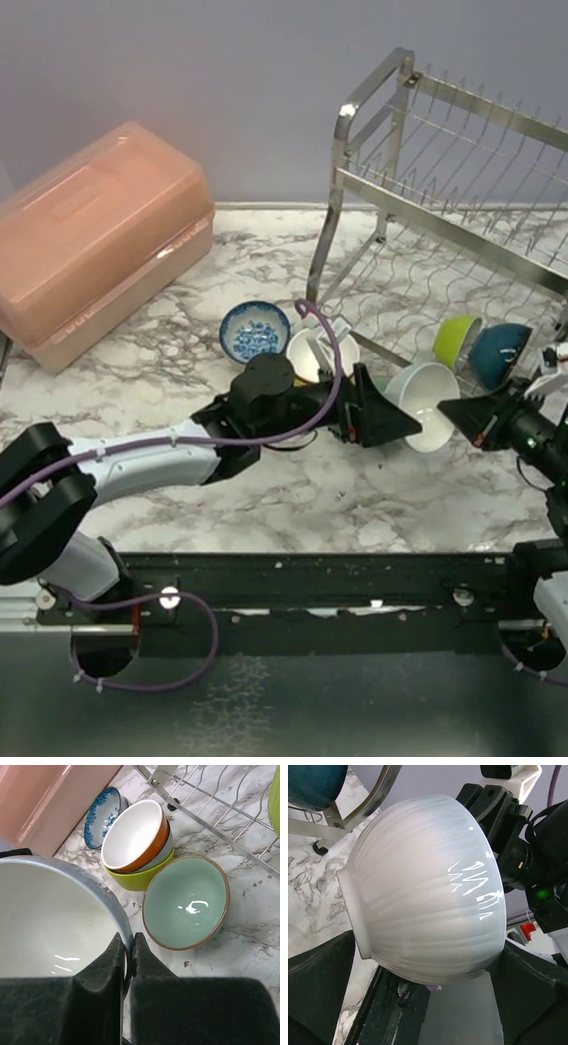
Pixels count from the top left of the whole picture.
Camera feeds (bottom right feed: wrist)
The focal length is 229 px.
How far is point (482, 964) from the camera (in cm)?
10.9
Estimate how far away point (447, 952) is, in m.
0.101
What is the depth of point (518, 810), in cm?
19.9
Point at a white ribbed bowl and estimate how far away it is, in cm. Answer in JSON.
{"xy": [428, 888], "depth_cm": 9.5}
